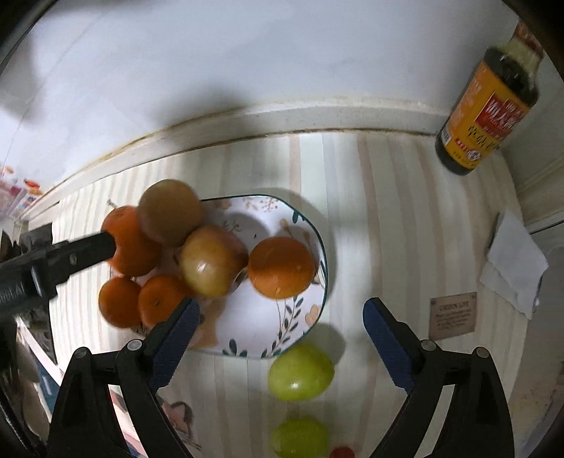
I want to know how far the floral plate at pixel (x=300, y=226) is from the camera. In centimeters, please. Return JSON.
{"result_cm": 20.6}
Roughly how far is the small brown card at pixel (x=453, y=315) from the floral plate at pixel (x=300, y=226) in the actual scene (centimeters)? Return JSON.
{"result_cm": 20.8}
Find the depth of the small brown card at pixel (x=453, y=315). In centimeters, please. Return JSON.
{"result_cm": 18.0}
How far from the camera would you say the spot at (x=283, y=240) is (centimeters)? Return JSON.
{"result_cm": 17.3}
